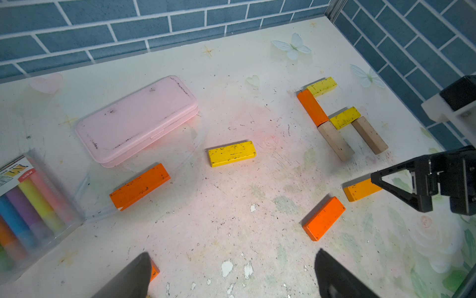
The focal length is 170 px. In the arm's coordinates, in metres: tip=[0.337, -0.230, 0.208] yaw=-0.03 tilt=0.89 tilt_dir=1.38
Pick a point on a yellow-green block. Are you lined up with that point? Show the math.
Yellow-green block: pixel (223, 155)
Going straight down, the gripper lands at: (210, 241)
Gap right in the picture ≈ 0.017 m
Gap up in the picture ≈ 0.137 m
Picture right, in the arm's axes = (cos(yaw), sin(yaw)) = (cos(-0.03), sin(-0.03)) = (1.000, -0.030)
Picture up, in the arm's axes = (-sin(yaw), cos(yaw)) = (0.030, 1.000)
Move = gap right × picture right + gap up × picture up = 0.017 × (1.000, -0.030) + 0.137 × (0.030, 1.000) = (0.021, 0.136) m
Goal = tip + move = (0.337, -0.230) + (0.021, 0.136) = (0.358, -0.094) m
Distance to move = √(0.021² + 0.136²) = 0.138 m
Lined up (within 0.02 m)? 0.138 ≥ 0.02, so no
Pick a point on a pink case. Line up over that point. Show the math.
Pink case: pixel (116, 131)
Going straight down, the gripper lands at: (210, 241)
Gap right in the picture ≈ -0.166 m
Gap up in the picture ≈ 0.158 m
Picture right, in the arm's axes = (cos(yaw), sin(yaw)) = (cos(-0.03), sin(-0.03)) = (1.000, -0.030)
Picture up, in the arm's axes = (-sin(yaw), cos(yaw)) = (0.030, 1.000)
Move = gap right × picture right + gap up × picture up = -0.166 × (1.000, -0.030) + 0.158 × (0.030, 1.000) = (-0.161, 0.163) m
Goal = tip + move = (0.337, -0.230) + (-0.161, 0.163) = (0.176, -0.067) m
Distance to move = √((-0.161)² + 0.163²) = 0.229 m
Lined up to begin with (within 0.02 m)? 0.229 ≥ 0.02, so no
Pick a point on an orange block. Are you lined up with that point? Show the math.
Orange block: pixel (316, 227)
Going straight down, the gripper lands at: (210, 241)
Gap right in the picture ≈ 0.183 m
Gap up in the picture ≈ 0.021 m
Picture right, in the arm's axes = (cos(yaw), sin(yaw)) = (cos(-0.03), sin(-0.03)) = (1.000, -0.030)
Picture up, in the arm's axes = (-sin(yaw), cos(yaw)) = (0.030, 1.000)
Move = gap right × picture right + gap up × picture up = 0.183 × (1.000, -0.030) + 0.021 × (0.030, 1.000) = (0.184, 0.016) m
Goal = tip + move = (0.337, -0.230) + (0.184, 0.016) = (0.521, -0.214) m
Distance to move = √(0.184² + 0.016²) = 0.185 m
Lined up (within 0.02 m)? 0.185 ≥ 0.02, so no
